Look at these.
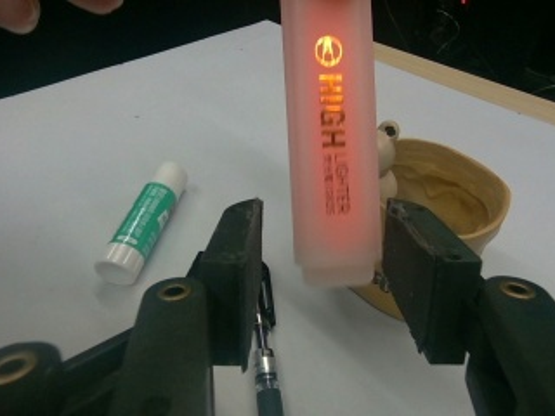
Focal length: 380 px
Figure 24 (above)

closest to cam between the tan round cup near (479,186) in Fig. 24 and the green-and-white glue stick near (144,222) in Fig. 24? tan round cup
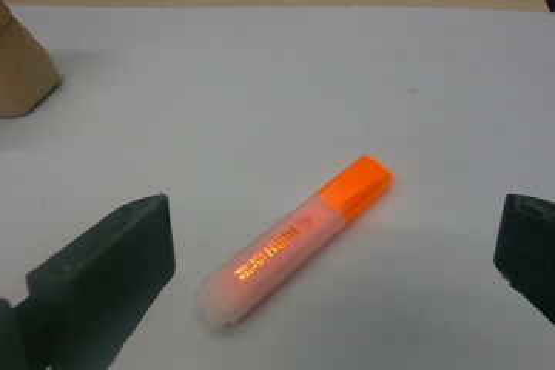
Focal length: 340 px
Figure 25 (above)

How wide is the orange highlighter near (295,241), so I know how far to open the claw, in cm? 2.3
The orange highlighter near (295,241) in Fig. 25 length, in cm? 12.4
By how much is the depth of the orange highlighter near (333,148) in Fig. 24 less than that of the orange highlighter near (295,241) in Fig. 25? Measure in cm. 6.6
